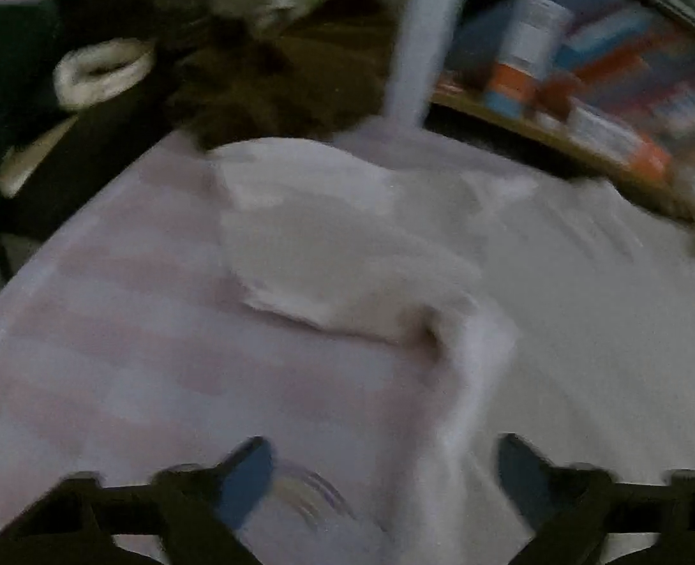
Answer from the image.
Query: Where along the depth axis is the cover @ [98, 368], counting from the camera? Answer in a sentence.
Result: The depth of the cover @ [98, 368] is 202 mm.
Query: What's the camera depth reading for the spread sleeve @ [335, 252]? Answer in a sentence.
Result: The estimated depth of the spread sleeve @ [335, 252] from the camera is 295 mm.
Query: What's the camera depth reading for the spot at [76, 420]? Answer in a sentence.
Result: The depth of the spot at [76, 420] is 180 mm.
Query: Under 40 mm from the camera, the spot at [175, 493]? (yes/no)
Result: No.
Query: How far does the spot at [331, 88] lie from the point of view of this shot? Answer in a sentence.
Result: The distance between the lens and the spot at [331, 88] is 346 mm.
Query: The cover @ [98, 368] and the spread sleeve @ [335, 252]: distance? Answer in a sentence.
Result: The estimated distance from the spread sleeve @ [335, 252] to the cover @ [98, 368] is 155 mm.
